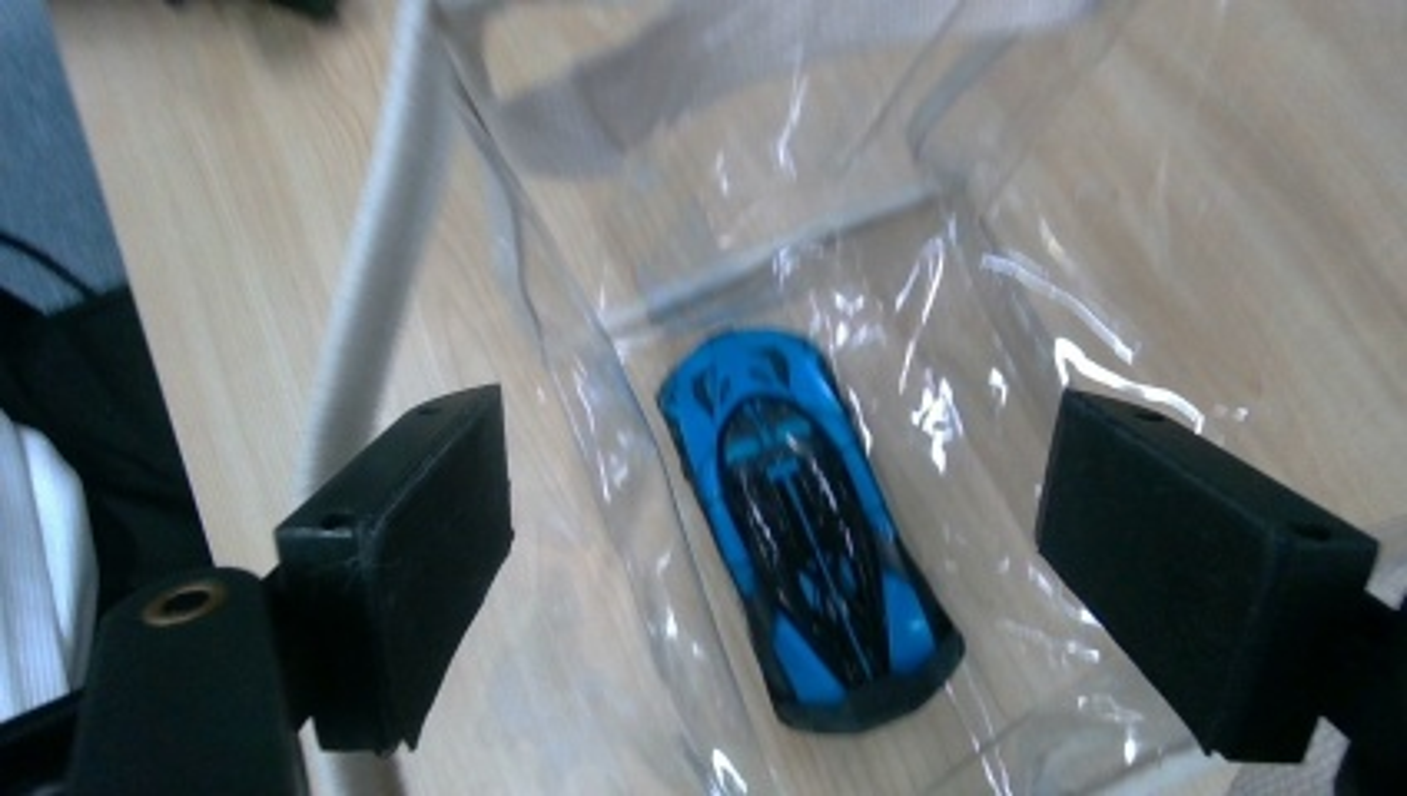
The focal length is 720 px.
Query: How long does the blue toy car at pixel (811, 529) measure from end to end? Reply in plain English.
Result: It's 149mm long.
Query: Does the blue toy car at pixel (811, 529) measure wider than 28mm across? (yes/no)
Result: Yes
Query: Tell me the distance from the viewpoint to the blue toy car at pixel (811, 529). Reply in plain English.
Result: I'd estimate 255mm.
